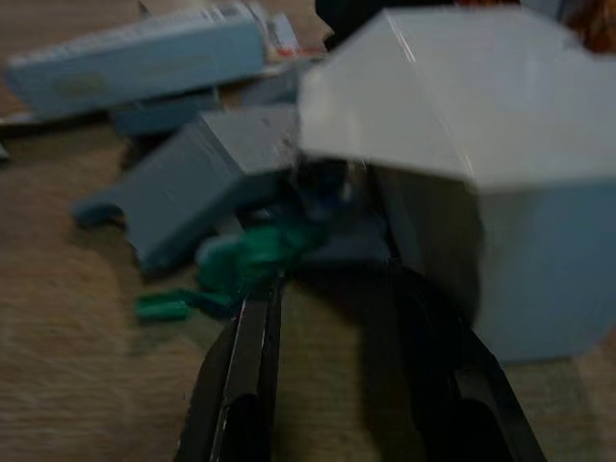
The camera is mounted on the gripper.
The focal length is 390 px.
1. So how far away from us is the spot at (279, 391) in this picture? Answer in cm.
I'd estimate 9.8 cm.
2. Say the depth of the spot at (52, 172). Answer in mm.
175 mm, roughly.
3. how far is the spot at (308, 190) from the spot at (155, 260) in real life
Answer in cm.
Close to 5.0 cm.
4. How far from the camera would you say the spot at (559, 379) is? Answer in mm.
Roughly 97 mm.
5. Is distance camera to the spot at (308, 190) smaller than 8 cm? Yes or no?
no
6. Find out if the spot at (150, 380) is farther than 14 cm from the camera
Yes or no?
no
